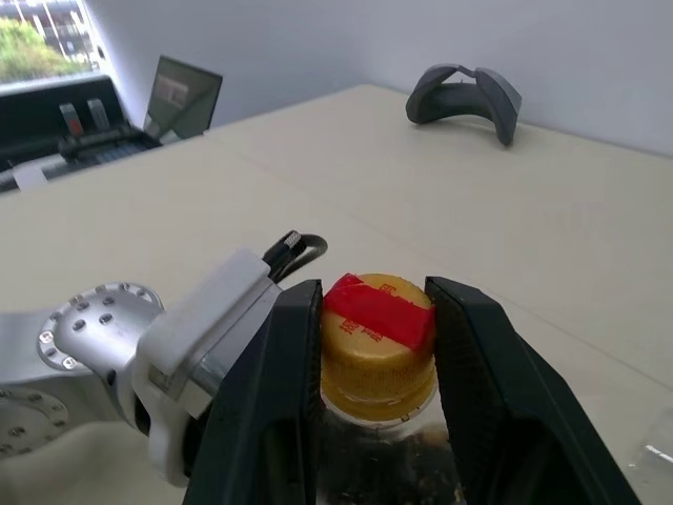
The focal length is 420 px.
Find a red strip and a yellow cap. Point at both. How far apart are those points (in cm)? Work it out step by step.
Red strip: pixel (384, 312), depth ~ 8.7 cm
Yellow cap: pixel (376, 379), depth ~ 8.4 cm
Difference across the image ~ 1.3 cm
Depth difference = 8.7 - 8.4 = 0.3 cm
Total distance = sqrt(difference across the image**2 + depth difference**2) = sqrt(1.3**2 + 0.3**2) = 1.3 cm
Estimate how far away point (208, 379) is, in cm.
11.7
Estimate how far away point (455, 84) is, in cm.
61.2
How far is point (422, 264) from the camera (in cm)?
39.6
